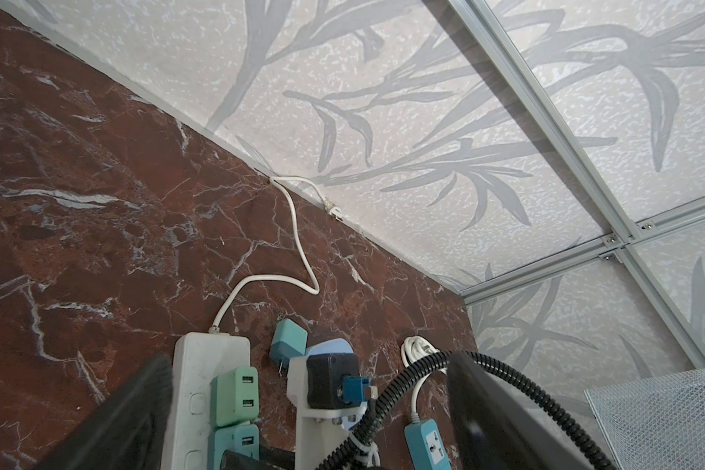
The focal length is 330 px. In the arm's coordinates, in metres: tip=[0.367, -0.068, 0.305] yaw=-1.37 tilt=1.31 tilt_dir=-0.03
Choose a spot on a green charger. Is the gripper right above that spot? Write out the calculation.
Green charger: pixel (235, 386)
Where the gripper would land: (55, 468)
Error right in the image ≈ 0.103 m
Error up in the image ≈ 0.054 m
Image right, in the arm's axes = (cos(yaw), sin(yaw)) = (cos(-1.37), sin(-1.37)) = (0.199, -0.980)
Image up, in the arm's axes = (-sin(yaw), cos(yaw)) = (0.980, 0.199)
Move = error right × image right + error up × image up = 0.103 × (0.199, -0.980) + 0.054 × (0.980, 0.199) = (0.073, -0.090) m
Target = tip + move = (0.367, -0.068) + (0.073, -0.090) = (0.440, -0.158) m
Distance to move = √(0.073² + (-0.090)²) = 0.116 m
Lined up (within 0.02 m)? 0.116 ≥ 0.02, so no
